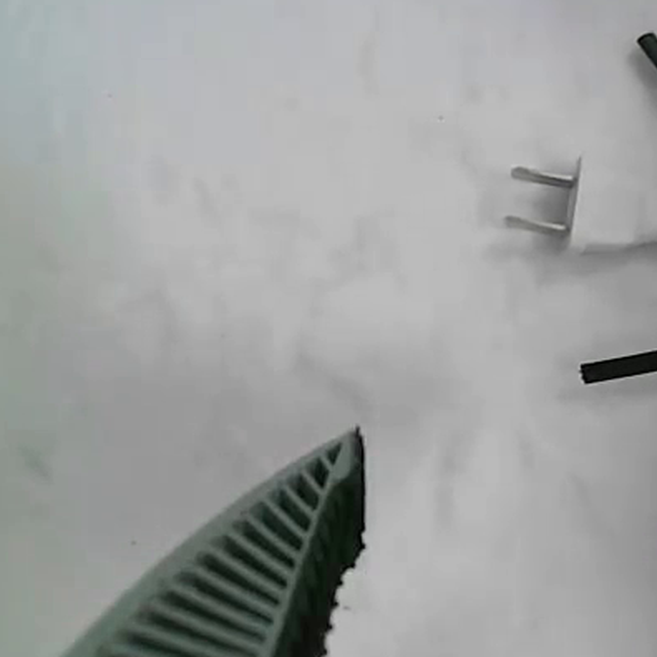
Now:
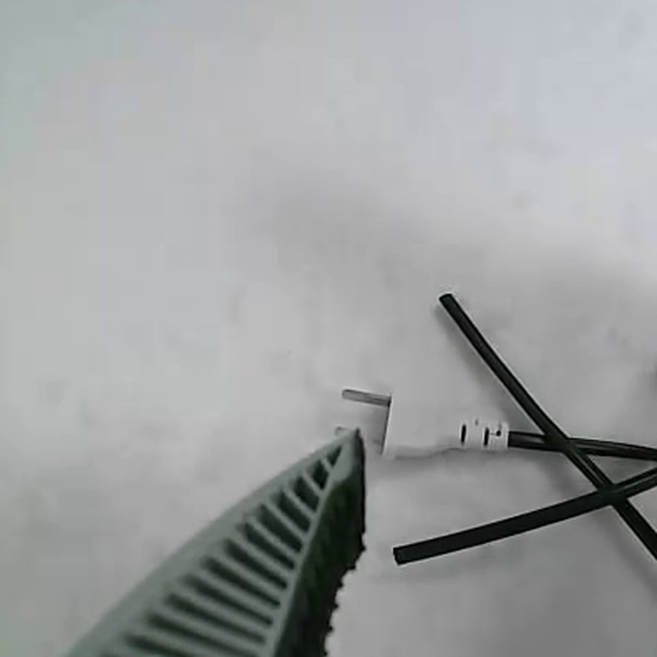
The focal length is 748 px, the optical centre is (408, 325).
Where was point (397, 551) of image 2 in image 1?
[585, 368]
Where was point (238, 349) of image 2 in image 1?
[376, 114]
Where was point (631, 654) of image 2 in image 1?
out of view
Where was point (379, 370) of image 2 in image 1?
[560, 139]
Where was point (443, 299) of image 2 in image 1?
[643, 40]
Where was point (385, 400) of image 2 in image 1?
[568, 181]
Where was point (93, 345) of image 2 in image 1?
[200, 111]
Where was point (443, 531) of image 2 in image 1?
[641, 347]
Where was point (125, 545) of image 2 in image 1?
[265, 350]
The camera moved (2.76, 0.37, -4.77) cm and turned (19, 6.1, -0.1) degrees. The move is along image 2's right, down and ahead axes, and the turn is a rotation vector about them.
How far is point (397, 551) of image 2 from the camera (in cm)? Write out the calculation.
In image 1: (585, 368)
Lens distortion: small
Corrected for the turn = (585, 368) rotated by (-19, -6.1, 0.1) degrees = (512, 628)
Shift in x = 512 − 397 = 115 px
Pixels from centre = 512 − 408 = 104 px
Depth = (focal length × move right − pixels from centre × move ahead) / shift = (748 × 2.76 − 104 × (-4.77)) / 115 = (2064.48 − (-496.08)) / 115 = 2560.56 / 115 = 22.3 cm
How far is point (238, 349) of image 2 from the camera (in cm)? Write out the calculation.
In image 1: (376, 114)
Lens distortion: small
Corrected for the turn = (376, 114) rotated by (-19, -6.1, 0.1) degrees = (298, 367)
Shift in x = 298 − 238 = 60 px
Pixels from centre = 298 − 408 = -110 px
Depth = (focal length × move right − pixels from centre × move ahead) / shift = (748 × 2.76 − (-110) × (-4.77)) / 60 = (2064.48 − 524.7) / 60 = 1539.78 / 60 = 25.7 cm
